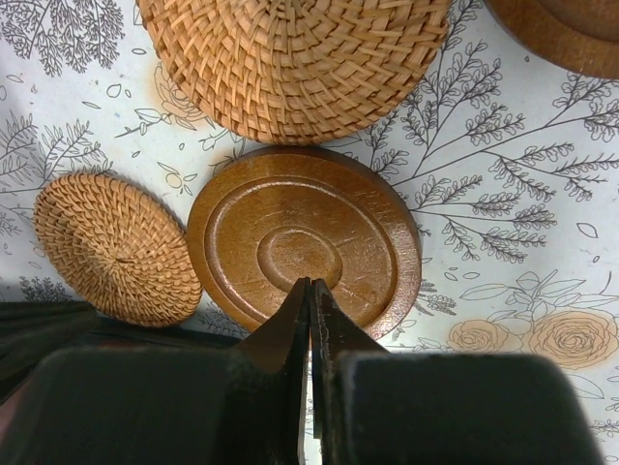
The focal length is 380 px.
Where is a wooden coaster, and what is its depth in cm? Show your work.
Position in the image: (291, 213)
Endpoints: (187, 233), (419, 247)
Size in pixels = sqrt((419 - 187)**2 + (247 - 233)**2) = 232 px
Actual size ~ 10.4 cm
Distance from the camera = focal length * actual size / size in pixels = 380 * 10.4 / 232 = 17.0 cm
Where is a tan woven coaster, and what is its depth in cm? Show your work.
Position in the image: (117, 247)
Endpoints: (52, 183), (186, 317)
Size in pixels = sqrt((186 - 52)**2 + (317 - 183)**2) = 190 px
Actual size ~ 9.7 cm
Distance from the camera = focal length * actual size / size in pixels = 380 * 9.7 / 190 = 19.4 cm
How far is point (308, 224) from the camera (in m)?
0.164
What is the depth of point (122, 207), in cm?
18.5
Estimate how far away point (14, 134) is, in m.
0.183
